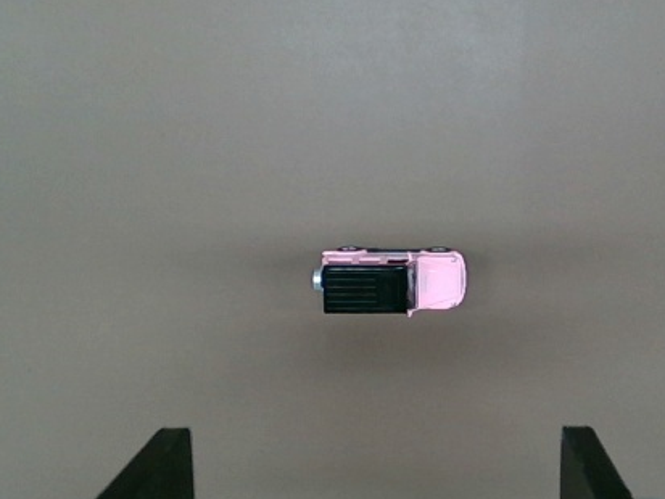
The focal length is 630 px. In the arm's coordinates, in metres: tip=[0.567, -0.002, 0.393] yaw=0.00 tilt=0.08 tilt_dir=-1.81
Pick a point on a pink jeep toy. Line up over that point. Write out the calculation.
Pink jeep toy: pixel (359, 280)
Going straight down, the gripper lands at: (414, 200)
Offset right in the picture ≈ -0.045 m
Offset up in the picture ≈ -0.058 m
Picture right, in the arm's axes = (cos(yaw), sin(yaw)) = (cos(0.00), sin(0.00)) = (1.000, 0.000)
Picture up, in the arm's axes = (-sin(yaw), cos(yaw)) = (0.000, 1.000)
Move = offset right × picture right + offset up × picture up = -0.045 × (1.000, 0.000) + (-0.058) × (0.000, 1.000) = (-0.045, -0.058) m
New position = tip + move = (0.567, -0.002) + (-0.045, -0.058) = (0.522, -0.060) m
Length of the move = √((-0.045)² + (-0.058)²) = 0.073 m
Already lined up (within 0.02 m)? 0.073 ≥ 0.02, so no
